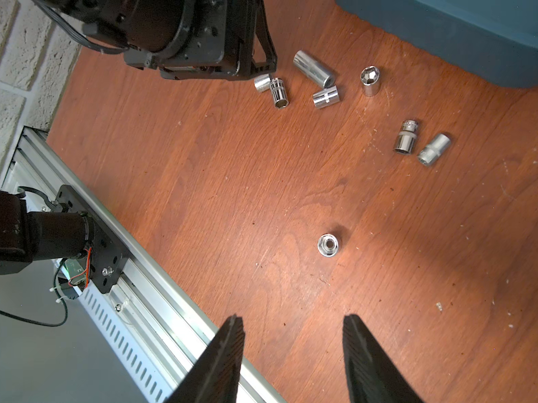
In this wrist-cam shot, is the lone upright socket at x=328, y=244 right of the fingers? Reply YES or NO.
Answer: YES
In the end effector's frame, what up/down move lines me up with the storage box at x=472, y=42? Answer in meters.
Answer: up by 0.109 meters
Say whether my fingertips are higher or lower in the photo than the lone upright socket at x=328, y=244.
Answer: lower
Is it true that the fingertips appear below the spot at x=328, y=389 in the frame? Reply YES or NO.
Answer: NO
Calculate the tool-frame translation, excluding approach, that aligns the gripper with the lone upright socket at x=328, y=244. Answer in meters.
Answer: right by 0.028 meters, down by 0.042 meters
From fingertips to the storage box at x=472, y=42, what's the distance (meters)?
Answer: 0.201 meters
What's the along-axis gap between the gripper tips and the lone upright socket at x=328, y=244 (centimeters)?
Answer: 11.3 centimeters
